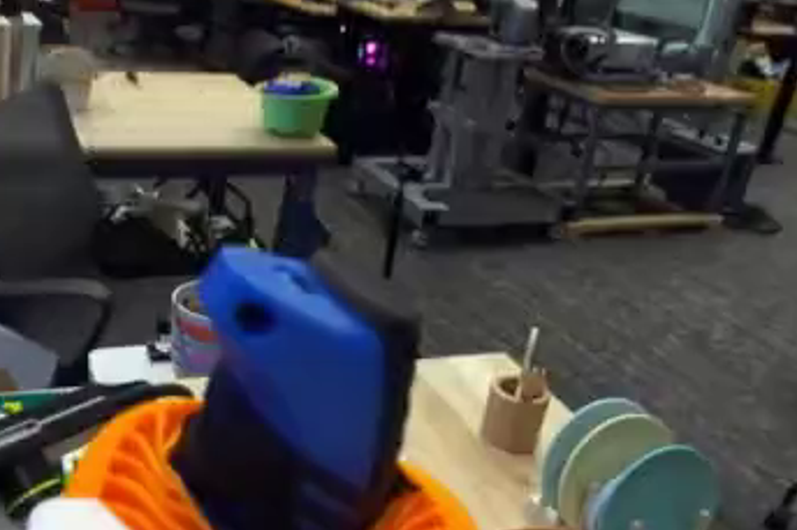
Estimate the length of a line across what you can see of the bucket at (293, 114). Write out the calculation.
Real size ≈ 17.3 cm
Edges: (262, 106), (327, 106)
Size in the image = 327 - 262 = 65 px
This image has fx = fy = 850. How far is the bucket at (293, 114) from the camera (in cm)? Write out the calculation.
Distance from the camera = focal length · real size / size in the image = 850 · 17.3 / 65 = 226.2 cm
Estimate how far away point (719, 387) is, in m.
3.06
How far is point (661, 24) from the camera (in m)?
4.58
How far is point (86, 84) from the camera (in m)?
2.30
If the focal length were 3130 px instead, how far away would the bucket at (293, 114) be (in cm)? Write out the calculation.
Distance from the camera = focal length · real size / size in the image = 3130 · 17.3 / 65 = 833.1 cm
